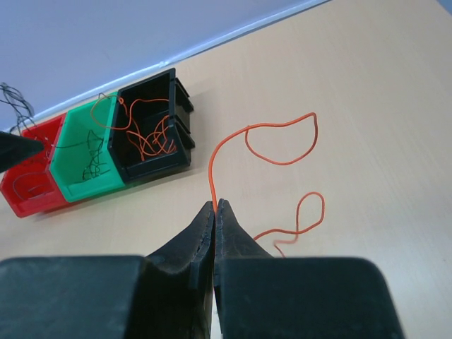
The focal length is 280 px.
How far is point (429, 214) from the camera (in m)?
0.301
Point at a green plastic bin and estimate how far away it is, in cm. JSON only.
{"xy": [83, 171], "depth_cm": 52.6}
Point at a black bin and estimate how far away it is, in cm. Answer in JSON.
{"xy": [164, 86], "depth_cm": 50.8}
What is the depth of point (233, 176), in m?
0.421
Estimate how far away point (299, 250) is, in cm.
33.2
